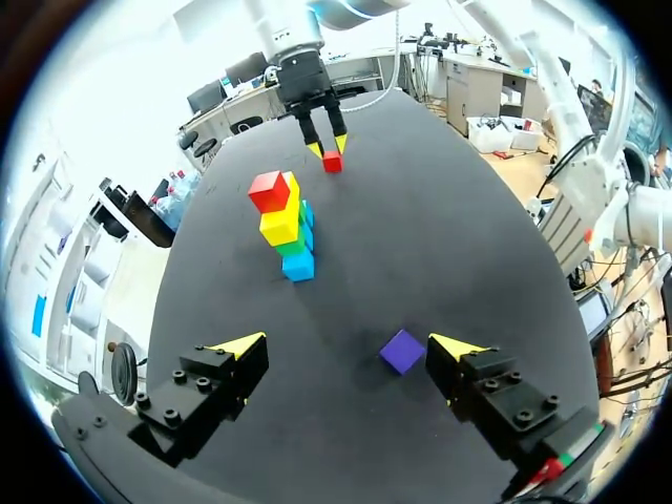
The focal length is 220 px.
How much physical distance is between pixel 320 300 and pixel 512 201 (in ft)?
1.07

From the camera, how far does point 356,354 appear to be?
21.1cm

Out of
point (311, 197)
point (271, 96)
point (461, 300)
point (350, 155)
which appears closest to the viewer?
point (461, 300)

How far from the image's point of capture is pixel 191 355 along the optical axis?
6.4cm

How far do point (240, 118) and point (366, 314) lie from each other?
10.510 ft

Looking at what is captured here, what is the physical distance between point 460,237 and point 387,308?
132mm

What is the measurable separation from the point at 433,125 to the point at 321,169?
0.29 metres

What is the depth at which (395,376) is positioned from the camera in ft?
0.63

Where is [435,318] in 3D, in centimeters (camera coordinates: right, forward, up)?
(9.4, 21.3, -6.5)

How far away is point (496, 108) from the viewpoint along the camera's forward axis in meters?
1.32

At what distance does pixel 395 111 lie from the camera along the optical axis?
494mm

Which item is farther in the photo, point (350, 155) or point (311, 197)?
point (350, 155)

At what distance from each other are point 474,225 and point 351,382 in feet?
0.81

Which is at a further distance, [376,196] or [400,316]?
[376,196]

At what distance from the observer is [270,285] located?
0.28 meters

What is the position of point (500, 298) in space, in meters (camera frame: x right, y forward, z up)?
(0.175, 0.203, -0.048)

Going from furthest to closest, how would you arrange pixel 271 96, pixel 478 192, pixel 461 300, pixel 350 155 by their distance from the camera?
pixel 271 96
pixel 350 155
pixel 478 192
pixel 461 300

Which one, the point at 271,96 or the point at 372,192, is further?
the point at 271,96

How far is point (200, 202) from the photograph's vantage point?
460 mm

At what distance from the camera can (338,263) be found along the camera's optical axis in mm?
276

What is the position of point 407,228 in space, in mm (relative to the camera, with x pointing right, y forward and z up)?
(81, 282, 37)

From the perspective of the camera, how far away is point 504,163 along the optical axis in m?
1.35

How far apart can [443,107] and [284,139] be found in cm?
251.4
